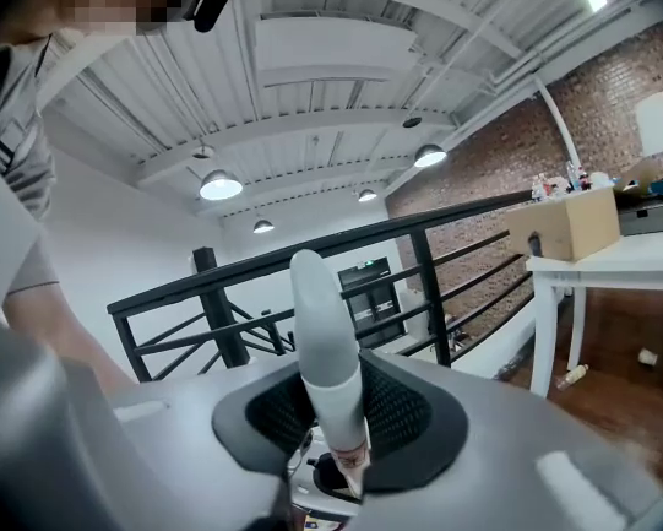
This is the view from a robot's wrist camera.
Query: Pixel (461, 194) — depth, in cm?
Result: 335.9
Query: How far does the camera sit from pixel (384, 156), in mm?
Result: 4442
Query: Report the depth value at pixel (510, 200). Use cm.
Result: 85.5
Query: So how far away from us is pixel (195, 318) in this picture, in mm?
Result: 1232
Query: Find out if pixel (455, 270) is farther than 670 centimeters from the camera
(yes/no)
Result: no
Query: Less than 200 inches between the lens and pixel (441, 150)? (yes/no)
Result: yes
